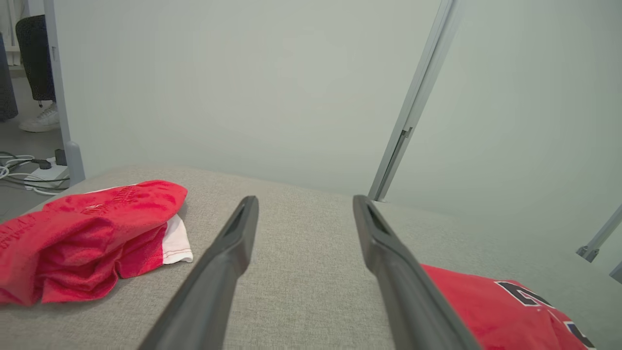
What is the depth value of pixel [108, 269]?
Maybe 19.7cm.
Which is closer to where the photo was taken from, pixel [377, 71] or pixel [503, 172]?
Pixel [377, 71], it seems.
Straight-line distance, pixel [358, 168] to pixel [377, 71]?
Roughly 29.8cm in a straight line.
From the camera, how far is pixel [294, 136]?
It's roughly 73.7cm from the lens.
Estimate, in the real 3D scene, the distance from pixel [161, 221] to pixel [503, 172].
approx 103.0cm
